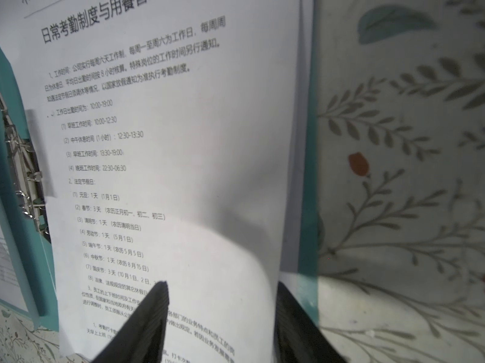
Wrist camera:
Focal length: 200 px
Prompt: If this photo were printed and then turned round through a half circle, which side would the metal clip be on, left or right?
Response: Right

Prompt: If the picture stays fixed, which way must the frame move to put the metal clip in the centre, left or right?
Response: Left

